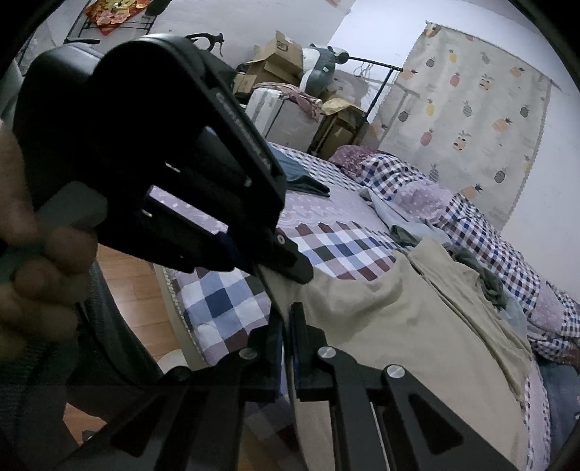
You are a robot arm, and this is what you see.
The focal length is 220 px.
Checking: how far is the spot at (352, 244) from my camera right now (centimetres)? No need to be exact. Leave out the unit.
32
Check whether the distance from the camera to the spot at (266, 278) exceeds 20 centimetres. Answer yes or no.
No.
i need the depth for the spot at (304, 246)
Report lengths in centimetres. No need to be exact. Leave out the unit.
27
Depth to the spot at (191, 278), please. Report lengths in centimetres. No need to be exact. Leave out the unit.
22
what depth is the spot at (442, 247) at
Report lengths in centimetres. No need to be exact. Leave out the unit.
46
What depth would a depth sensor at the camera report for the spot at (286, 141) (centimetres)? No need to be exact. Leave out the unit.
123
